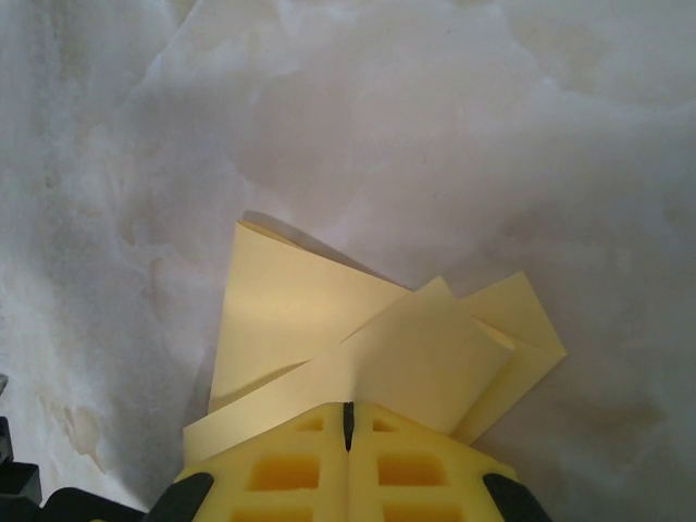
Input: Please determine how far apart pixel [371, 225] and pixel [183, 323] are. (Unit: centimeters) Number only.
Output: 8.0
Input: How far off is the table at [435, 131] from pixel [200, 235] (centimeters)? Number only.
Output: 7.8
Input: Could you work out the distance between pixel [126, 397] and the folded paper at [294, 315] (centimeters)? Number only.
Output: 10.7
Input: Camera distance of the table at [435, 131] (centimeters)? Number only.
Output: 7.8
